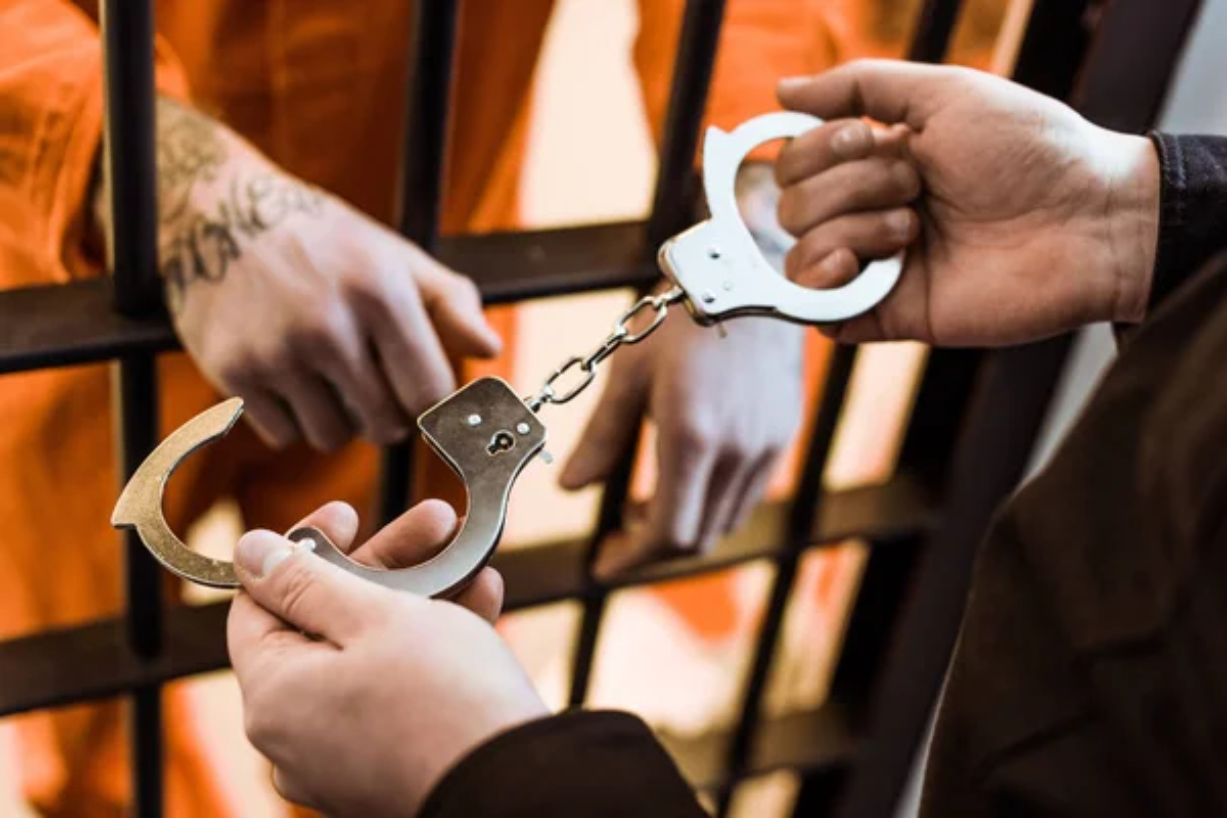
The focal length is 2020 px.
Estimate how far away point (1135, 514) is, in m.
0.537
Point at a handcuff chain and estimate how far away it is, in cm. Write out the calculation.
Position in the image: (604, 350)
Endpoints: (532, 410), (679, 289)
Span in pixels = sqrt((679 - 532)^2 + (410 - 289)^2) = 190 px
True span ≈ 5.5 cm
Depth = focal length * true span / span in pixels = 2020 * 5.5 / 190 = 58.5 cm
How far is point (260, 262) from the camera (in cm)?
68.8
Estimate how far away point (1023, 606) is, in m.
0.554
